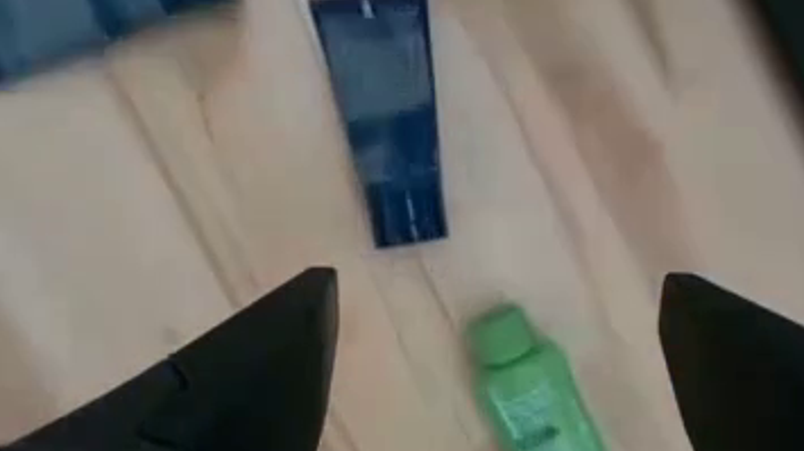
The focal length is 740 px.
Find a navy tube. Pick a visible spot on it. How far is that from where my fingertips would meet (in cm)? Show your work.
Where the fingertips would meet: at (501, 300), depth: about 10.9 cm
Navy tube: at (383, 107), depth: about 27.3 cm
Ahead = object depth - fingertip depth = 27.3 - 10.9 = 16.4 cm
Right of the fingertips: about -2.8 cm
Down from the fingertips: about -4.4 cm
Straight-line distance = sqrt(ahead^2 + right^2 + down^2) = sqrt(16.4^2 + (-2.8)^2 + (-4.4)^2) = 17.2 cm
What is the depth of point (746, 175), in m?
0.31
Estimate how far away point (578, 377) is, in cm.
30.1
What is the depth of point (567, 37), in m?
0.30
